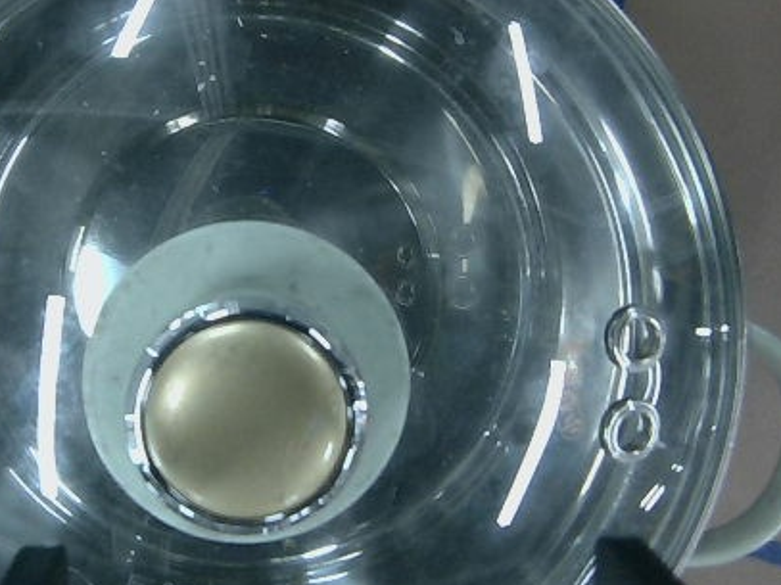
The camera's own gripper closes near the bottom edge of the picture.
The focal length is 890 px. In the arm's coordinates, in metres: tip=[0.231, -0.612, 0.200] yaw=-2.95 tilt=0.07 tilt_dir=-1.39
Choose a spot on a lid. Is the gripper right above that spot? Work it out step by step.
Lid: at (248, 240)
Where the gripper would land: (291, 373)
Gap right in the image ~ -0.013 m
Gap up in the image ~ 0.059 m
Image right, in the arm's axes = (cos(yaw), sin(yaw)) = (cos(-2.95), sin(-2.95)) = (-0.982, -0.190)
Image up, in the arm's axes = (-sin(yaw), cos(yaw)) = (0.190, -0.982)
Move = gap right * image right + gap up * image up = -0.013 * (-0.982, -0.190) + 0.059 * (0.190, -0.982) = (0.024, -0.055) m
New position = tip + move = (0.231, -0.612) + (0.024, -0.055) = (0.255, -0.667) m
Distance to move = sqrt(0.024**2 + (-0.055)**2) = 0.060 m
Lined up (within 0.02 m)? 0.060 >= 0.02, so no
